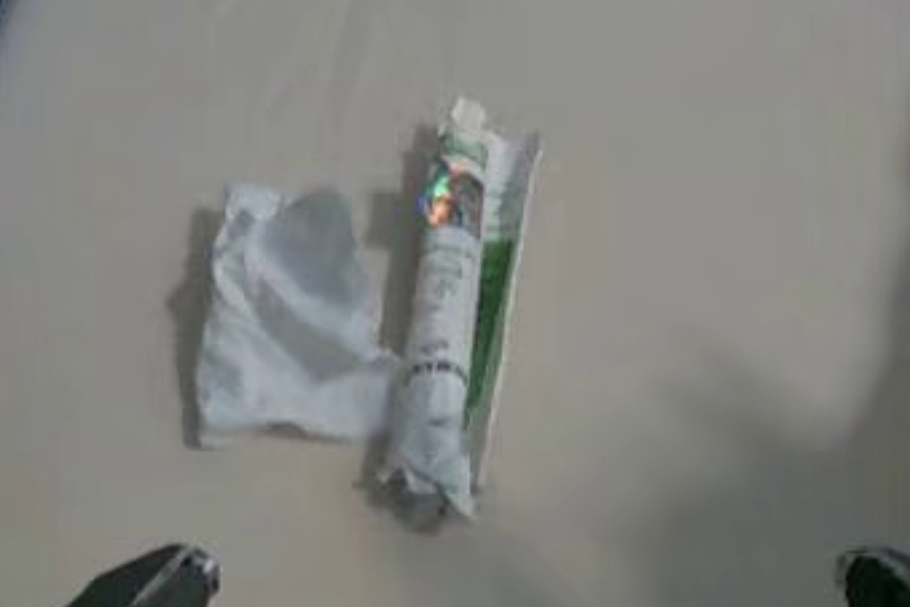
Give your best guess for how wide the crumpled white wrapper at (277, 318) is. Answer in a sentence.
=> My estimate is 2.0 inches.
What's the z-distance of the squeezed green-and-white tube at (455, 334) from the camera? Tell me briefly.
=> About 12.9 inches.
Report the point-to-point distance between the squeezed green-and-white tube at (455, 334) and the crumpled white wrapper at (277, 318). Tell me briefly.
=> About 2.1 inches, straight-line.
